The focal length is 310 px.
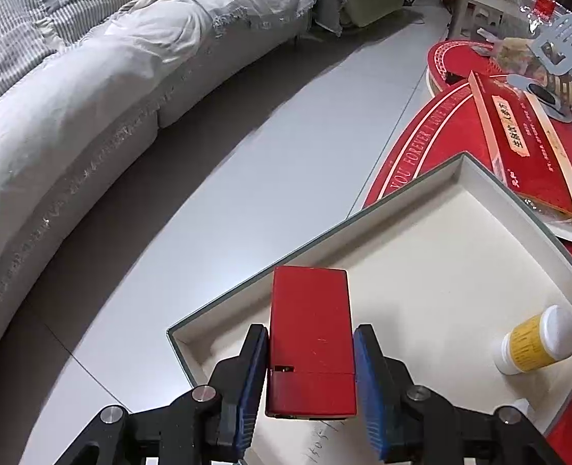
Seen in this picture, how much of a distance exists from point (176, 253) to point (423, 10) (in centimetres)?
275.9

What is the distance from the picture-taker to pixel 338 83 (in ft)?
3.856

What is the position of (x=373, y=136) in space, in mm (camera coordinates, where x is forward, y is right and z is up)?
(986, 288, 326)

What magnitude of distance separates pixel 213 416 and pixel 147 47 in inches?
30.91

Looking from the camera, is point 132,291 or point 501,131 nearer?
point 501,131

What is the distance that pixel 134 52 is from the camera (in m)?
0.579

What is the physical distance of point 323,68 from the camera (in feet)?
4.090

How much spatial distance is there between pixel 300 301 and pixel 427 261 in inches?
5.69

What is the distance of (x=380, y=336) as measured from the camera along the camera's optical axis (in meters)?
0.196

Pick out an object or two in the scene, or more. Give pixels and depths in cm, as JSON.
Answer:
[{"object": "small red box", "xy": [310, 341], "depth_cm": 11.4}, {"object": "grey sofa", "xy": [63, 112], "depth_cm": 47.9}, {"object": "shallow grey-rimmed white tray", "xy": [471, 163], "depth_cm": 24.7}, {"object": "yellow pill bottle", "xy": [535, 341], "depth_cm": 13.2}]

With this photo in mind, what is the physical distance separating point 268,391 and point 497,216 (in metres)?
0.260

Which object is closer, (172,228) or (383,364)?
(383,364)

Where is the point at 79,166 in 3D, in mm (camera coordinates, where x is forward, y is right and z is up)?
(554, -442, 148)

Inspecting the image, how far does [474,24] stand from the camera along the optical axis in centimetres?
124.0

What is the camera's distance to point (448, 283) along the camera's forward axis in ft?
0.702

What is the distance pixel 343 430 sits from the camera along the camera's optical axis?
6.39 inches

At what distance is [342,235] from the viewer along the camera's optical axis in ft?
0.714

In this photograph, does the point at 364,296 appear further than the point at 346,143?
No
